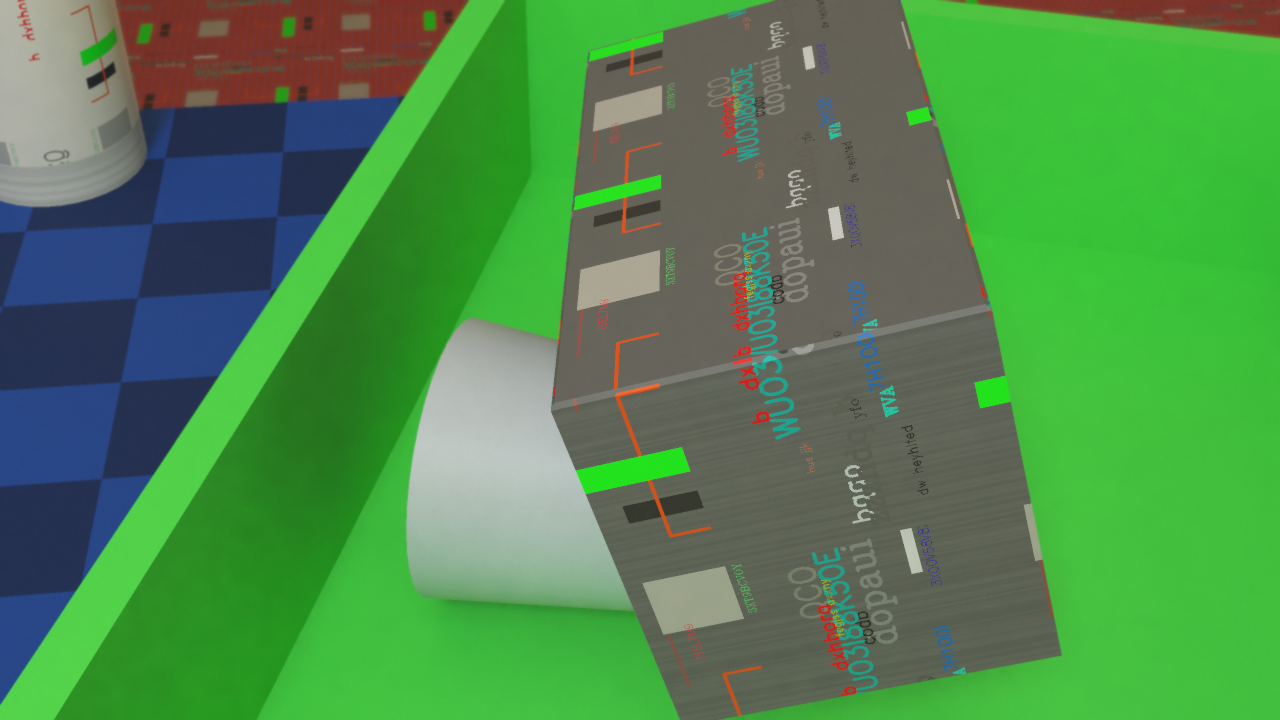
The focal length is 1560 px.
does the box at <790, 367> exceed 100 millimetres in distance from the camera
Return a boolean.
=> True
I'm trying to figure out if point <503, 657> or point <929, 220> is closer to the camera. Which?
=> Point <929, 220>
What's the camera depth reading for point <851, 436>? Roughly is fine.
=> Around 241 millimetres
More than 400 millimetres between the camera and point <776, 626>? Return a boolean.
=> False
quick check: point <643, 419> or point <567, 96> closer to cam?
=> Point <643, 419>
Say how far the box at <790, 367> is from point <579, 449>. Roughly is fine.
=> Around 36 millimetres
